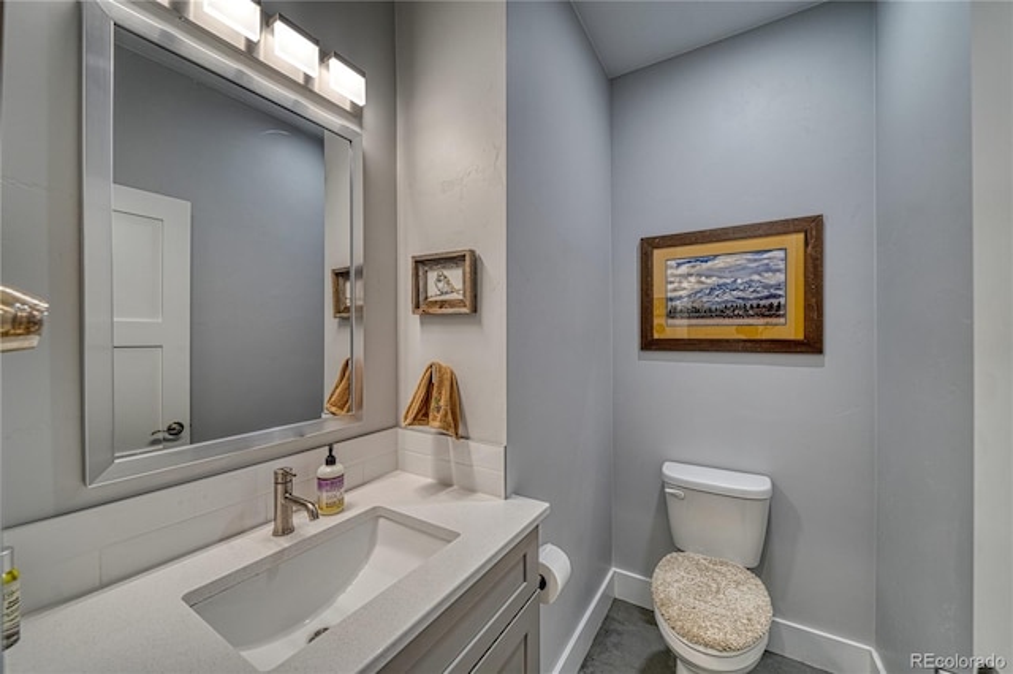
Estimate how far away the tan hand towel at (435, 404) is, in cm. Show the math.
Endpoints: (432, 361), (432, 429)
Real span ~ 21.1 cm
Apparent span = 429 - 361 = 68 px
Focal length ~ 430 px
Depth = focal length * real span / apparent span = 430 * 21.1 / 68 = 133.4 cm
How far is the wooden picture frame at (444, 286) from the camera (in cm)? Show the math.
Endpoints: (411, 282), (477, 282)
Real span ~ 21.0 cm
Apparent span = 477 - 411 = 66 px
Depth = focal length * real span / apparent span = 430 * 21.0 / 66 = 136.8 cm
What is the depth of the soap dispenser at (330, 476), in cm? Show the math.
Endpoints: (331, 444), (330, 515)
Real span ~ 19.2 cm
Apparent span = sqrt((331 - 330)**2 + (515 - 444)**2) = 71 px
Depth = focal length * real span / apparent span = 430 * 19.2 / 71 = 116.3 cm
